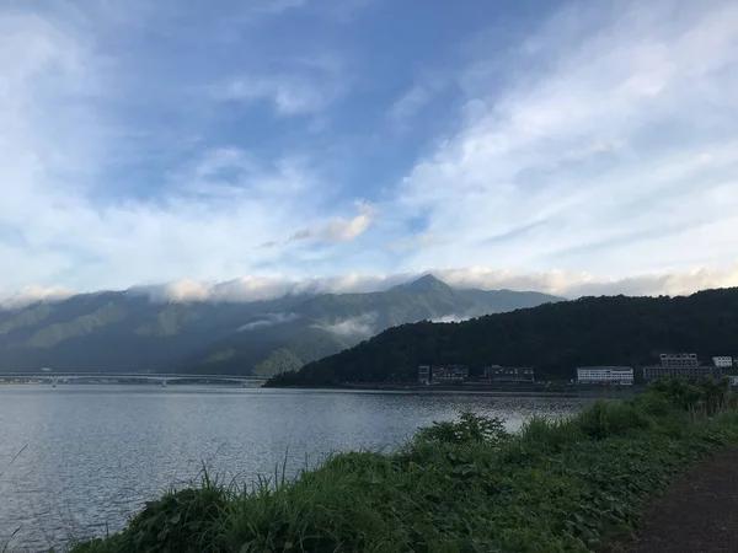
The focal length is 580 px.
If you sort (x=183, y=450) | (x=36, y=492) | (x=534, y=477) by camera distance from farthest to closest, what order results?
(x=183, y=450) > (x=36, y=492) > (x=534, y=477)

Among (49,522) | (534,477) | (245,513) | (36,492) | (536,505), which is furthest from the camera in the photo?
(36,492)

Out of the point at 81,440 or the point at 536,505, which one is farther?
the point at 81,440

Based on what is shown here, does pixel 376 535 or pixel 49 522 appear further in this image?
pixel 49 522

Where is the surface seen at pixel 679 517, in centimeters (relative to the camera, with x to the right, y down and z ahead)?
(397, 309, 745)

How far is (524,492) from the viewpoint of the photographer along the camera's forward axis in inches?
299

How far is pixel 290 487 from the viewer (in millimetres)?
6195

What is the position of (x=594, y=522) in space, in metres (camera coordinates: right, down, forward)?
(2.60, 2.84, 6.72)

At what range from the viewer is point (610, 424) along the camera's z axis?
14.7m

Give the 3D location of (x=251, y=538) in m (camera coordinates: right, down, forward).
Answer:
(-0.99, 2.22, 4.92)

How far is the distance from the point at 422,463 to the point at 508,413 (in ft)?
130

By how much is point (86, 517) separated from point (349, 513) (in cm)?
1330

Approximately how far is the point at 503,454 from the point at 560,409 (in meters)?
48.9

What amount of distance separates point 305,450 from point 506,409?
1237 inches

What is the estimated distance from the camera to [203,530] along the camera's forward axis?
5250 millimetres

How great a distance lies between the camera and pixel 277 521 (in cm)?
504

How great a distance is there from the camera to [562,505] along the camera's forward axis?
7.05m

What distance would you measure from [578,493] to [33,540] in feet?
39.7

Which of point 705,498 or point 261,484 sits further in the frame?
point 705,498

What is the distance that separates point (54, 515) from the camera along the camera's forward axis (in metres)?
15.8

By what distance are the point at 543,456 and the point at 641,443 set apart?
305cm

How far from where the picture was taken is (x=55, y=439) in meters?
35.8

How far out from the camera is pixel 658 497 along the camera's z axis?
28.2 feet
